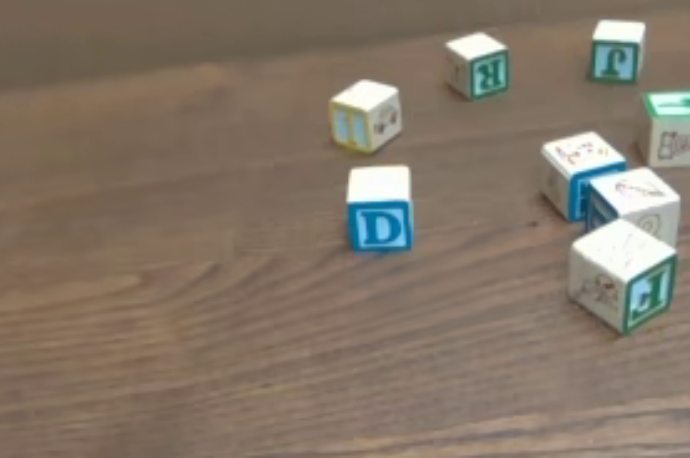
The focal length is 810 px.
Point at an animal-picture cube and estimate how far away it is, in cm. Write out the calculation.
Location: (621, 262)
Edges: (573, 245), (668, 304)
Span in the image = sqrt((668 - 573)**2 + (304 - 245)**2) = 112 px
True span ~ 4.6 cm
Depth = focal length * true span / span in the image = 810 * 4.6 / 112 = 33.3 cm
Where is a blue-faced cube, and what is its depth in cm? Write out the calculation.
Location: (379, 185)
Edges: (379, 168), (379, 250)
Span in the image = 250 - 168 = 82 px
True span ~ 4.0 cm
Depth = focal length * true span / span in the image = 810 * 4.0 / 82 = 39.5 cm
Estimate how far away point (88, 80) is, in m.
0.618
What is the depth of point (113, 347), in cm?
35.5
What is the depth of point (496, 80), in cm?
52.1
